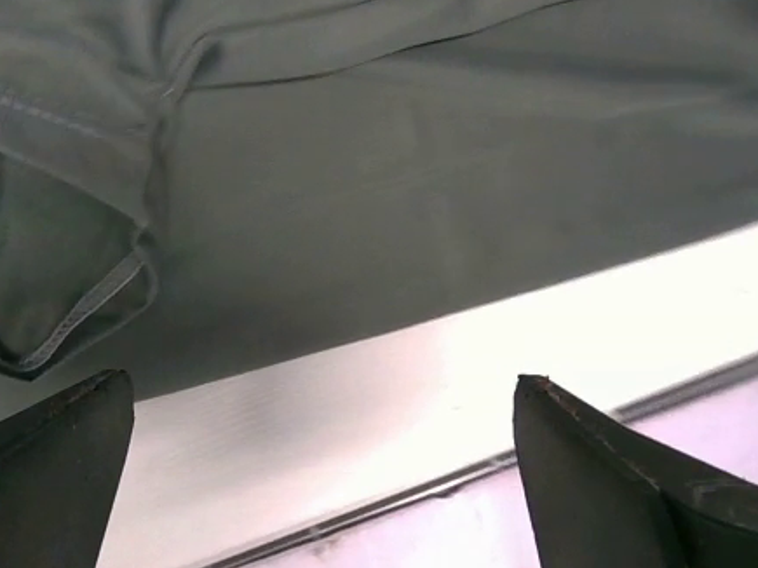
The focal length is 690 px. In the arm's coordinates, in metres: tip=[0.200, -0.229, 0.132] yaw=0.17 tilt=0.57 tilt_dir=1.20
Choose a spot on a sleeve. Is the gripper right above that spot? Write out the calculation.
Sleeve: at (9, 270)
Spot straight below the gripper: (230, 236)
Offset right in the image: about -0.078 m
Offset up in the image: about -0.005 m
Image right, in the arm's axes = (cos(yaw), sin(yaw)) = (cos(0.17), sin(0.17)) = (0.986, 0.169)
Image up, in the arm's axes = (-sin(yaw), cos(yaw)) = (-0.169, 0.986)
Move = offset right * image right + offset up * image up = -0.078 * (0.986, 0.169) + (-0.005) * (-0.169, 0.986) = (-0.076, -0.018) m
Goal = tip + move = (0.200, -0.229) + (-0.076, -0.018) = (0.124, -0.247) m
Length of the move = sqrt((-0.076)^2 + (-0.018)^2) = 0.078 m
Lined up (within 0.02 m)? 0.078 >= 0.02, so no
